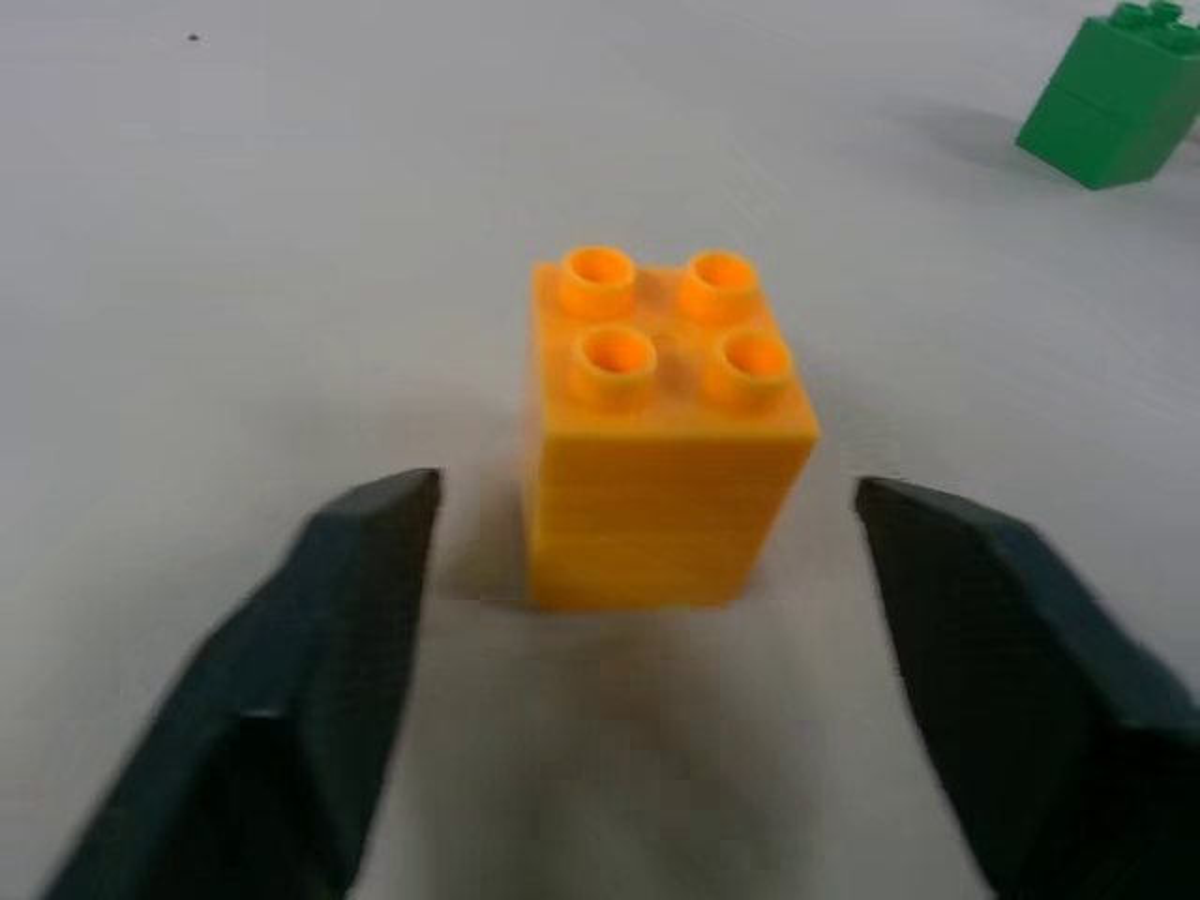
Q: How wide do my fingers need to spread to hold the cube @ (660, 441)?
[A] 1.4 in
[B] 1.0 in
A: [A]
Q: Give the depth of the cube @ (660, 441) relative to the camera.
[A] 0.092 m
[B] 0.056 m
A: [A]
